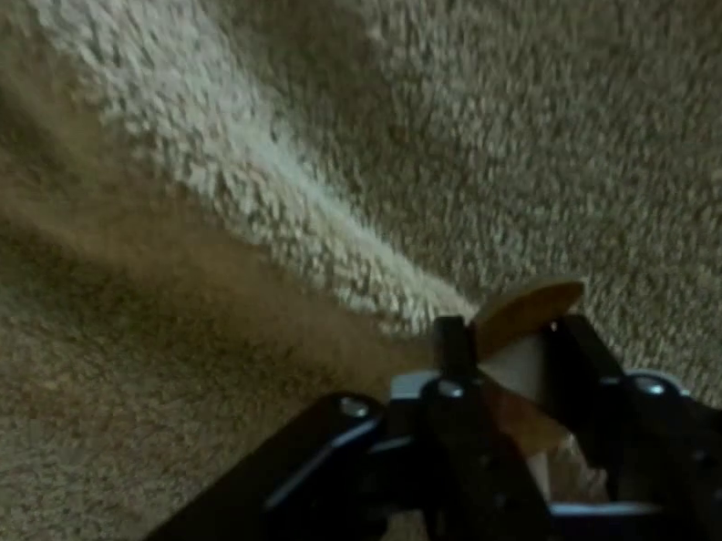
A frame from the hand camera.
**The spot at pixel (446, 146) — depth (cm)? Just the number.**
17.8

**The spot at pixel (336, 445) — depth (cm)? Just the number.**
10.9

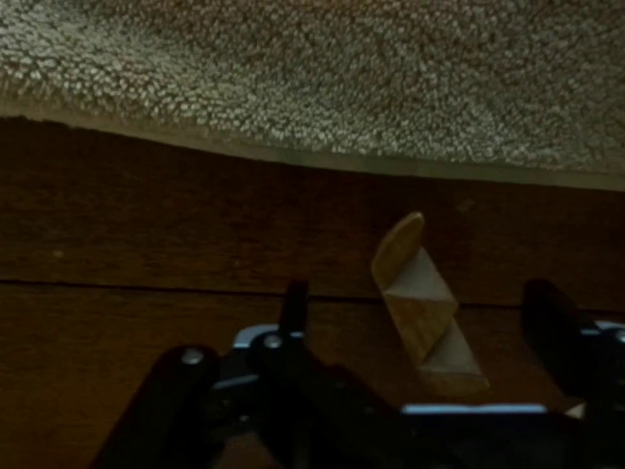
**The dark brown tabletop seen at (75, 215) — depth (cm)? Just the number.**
16.9

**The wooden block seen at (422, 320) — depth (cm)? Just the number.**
18.0

